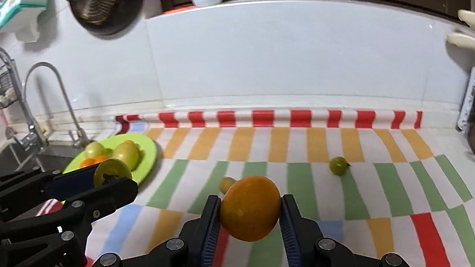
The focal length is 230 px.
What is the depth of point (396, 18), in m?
0.321
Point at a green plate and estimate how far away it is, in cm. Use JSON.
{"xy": [146, 146], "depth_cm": 41.3}
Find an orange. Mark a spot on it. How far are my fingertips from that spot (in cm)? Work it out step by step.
Where the fingertips would meet: pixel (252, 202), depth ≈ 12.9 cm
Orange: pixel (251, 204), depth ≈ 10.3 cm
Forward = object depth - fingertip depth = 10.3 - 12.9 = -2.6 cm
Right of the fingertips ≈ 0.0 cm
Down from the fingertips ≈ -0.6 cm
Distance = sqrt(forward^2 + right^2 + down^2) = sqrt((-2.6)^2 + 0.0^2 + (-0.6)^2) = 2.7 cm
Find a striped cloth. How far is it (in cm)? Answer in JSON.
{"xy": [402, 198], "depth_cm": 27.3}
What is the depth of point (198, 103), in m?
0.484
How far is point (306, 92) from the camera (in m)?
0.439
